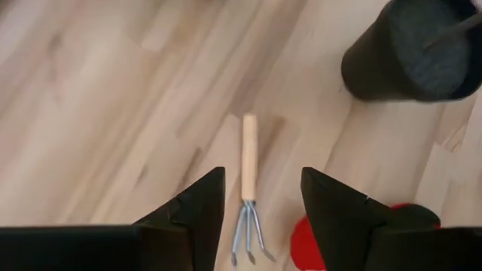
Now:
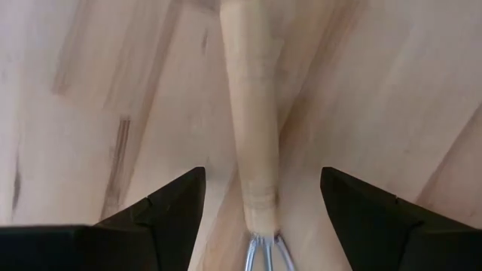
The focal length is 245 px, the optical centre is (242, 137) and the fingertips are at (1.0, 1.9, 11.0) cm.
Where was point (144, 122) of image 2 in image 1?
[206, 151]
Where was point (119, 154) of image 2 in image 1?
[192, 163]
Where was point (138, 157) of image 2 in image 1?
[200, 164]
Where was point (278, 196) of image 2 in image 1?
[259, 183]
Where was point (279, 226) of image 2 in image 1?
[256, 196]
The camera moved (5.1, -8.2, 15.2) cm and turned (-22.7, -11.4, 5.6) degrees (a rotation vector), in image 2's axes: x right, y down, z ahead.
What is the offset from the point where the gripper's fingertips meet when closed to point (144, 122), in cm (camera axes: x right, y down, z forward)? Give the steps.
Match in image 1: (206, 151)
Lens distortion: small
With the camera's turn undone = (206, 151) rotated by (22.7, 11.4, -5.6) degrees = (252, 52)
Parallax in x = 252 - 144 = 108 px
Pixels from centre = 252 - 242 = 10 px
Depth = (focal length * move right - pixels from centre * move ahead) / parallax = (245 * 5.1 - 10 * 15.2) / 108 = (1249.5 - 152) / 108 = 1097.5 / 108 = 10.2 cm
Right of the camera = (x - centre x) * depth / focal length = (144 - 242) * 10.2 / 245 = -4.1 cm
Down from the camera = (y - centre y) * depth / focal length = (122 - 137) * 10.2 / 245 = -0.6 cm
From the fingertips = (right, down, depth) - fingertips = (-4.1, -0.6, 10.2) - (1.0, 1.9, 11.0) = (-5.1, -2.5, -0.8) cm
Is that point where the fingertips would close? no
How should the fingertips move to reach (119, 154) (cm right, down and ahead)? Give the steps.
Match in image 1: (192, 163)
Lens distortion: small
With the camera's turn undone = (192, 163) rotated by (22.7, 11.4, -5.6) degrees = (239, 67)
Parallax in x = 239 - 119 = 120 px
Pixels from centre = 239 - 242 = -3 px
Depth = (focal length * move right - pixels from centre * move ahead) / parallax = (245 * 5.1 - (-3) * 15.2) / 120 = (1249.5 - (-45.6)) / 120 = 1295.1 / 120 = 10.8 cm
Right of the camera = (x - centre x) * depth / focal length = (119 - 242) * 10.8 / 245 = -5.4 cm
Down from the camera = (y - centre y) * depth / focal length = (154 - 137) * 10.8 / 245 = 0.7 cm
From the fingertips = (right, down, depth) - fingertips = (-5.4, 0.7, 10.8) - (1.0, 1.9, 11.0) = (-6.4, -1.2, -0.2) cm
Is that point where the fingertips would close? no
